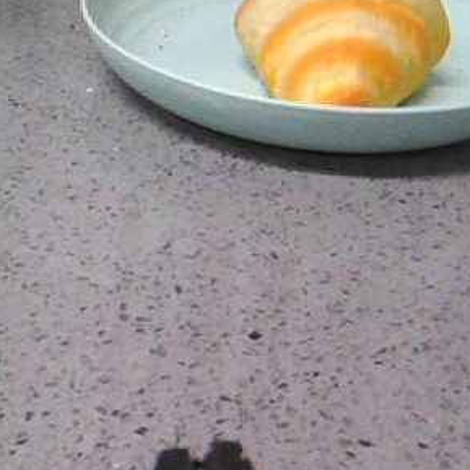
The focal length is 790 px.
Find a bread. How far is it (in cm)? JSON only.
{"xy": [345, 25], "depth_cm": 29.3}
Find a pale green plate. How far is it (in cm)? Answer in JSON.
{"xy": [158, 8], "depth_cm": 39.2}
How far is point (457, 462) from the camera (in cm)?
18.2
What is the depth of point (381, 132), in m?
0.270
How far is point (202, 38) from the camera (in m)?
0.376
